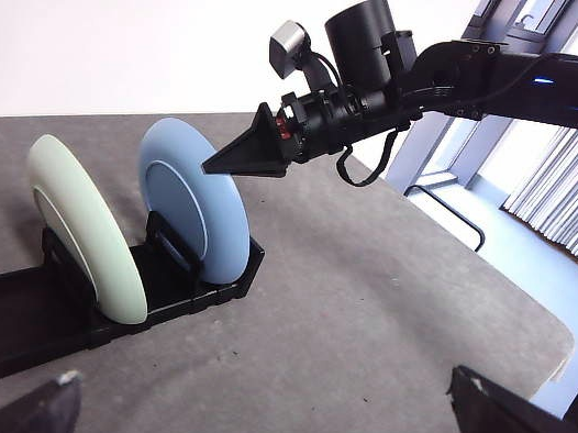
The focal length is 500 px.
[request] How close are the fingertips to the blue plate at column 198, row 202, distance-wise?
[reply] approx. 15.6 inches
